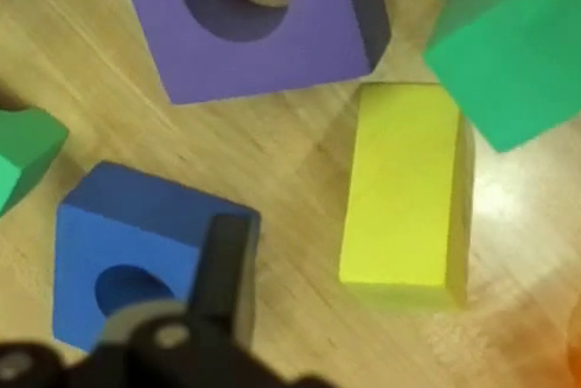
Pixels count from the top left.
1. In a left-to-right mirrored copy of this picture, which half holds the yellow triangle: left or right?
Left.
2. To turn away from the yellow triangle, should the wrist camera pan left or right?
Left.
